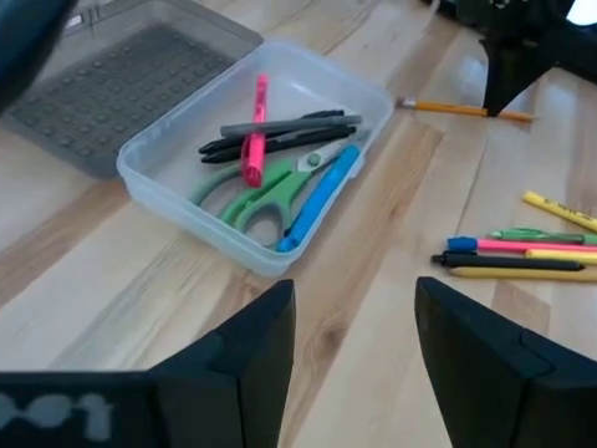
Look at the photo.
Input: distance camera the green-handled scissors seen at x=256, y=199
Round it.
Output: 12 inches
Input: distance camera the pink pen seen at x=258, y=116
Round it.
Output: 13 inches
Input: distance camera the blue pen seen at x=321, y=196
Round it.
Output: 12 inches
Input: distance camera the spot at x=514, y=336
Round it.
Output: 3 inches
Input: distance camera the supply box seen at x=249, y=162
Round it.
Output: 12 inches
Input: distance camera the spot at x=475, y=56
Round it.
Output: 21 inches
